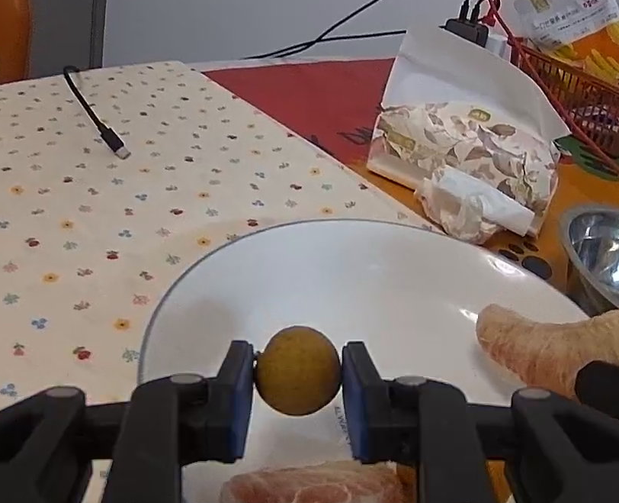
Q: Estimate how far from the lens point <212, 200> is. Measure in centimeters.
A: 35
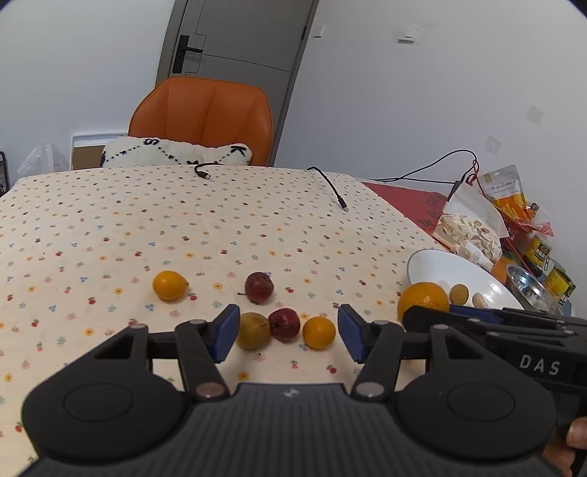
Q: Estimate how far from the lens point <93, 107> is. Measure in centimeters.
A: 107
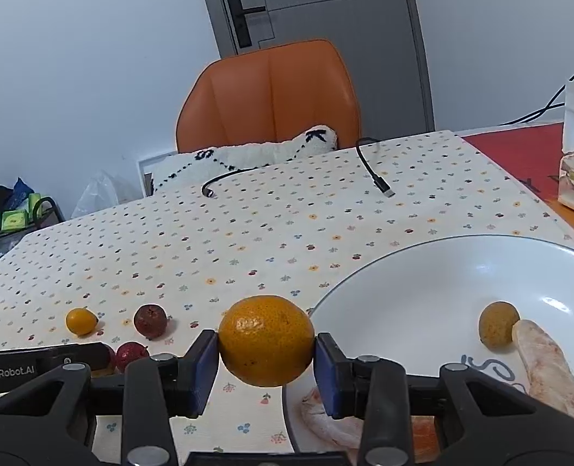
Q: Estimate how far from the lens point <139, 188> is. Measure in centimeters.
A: 178
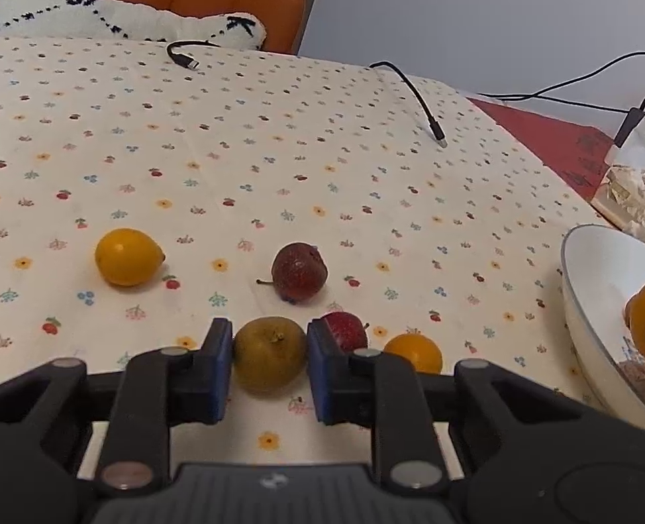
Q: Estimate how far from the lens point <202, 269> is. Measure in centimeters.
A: 21
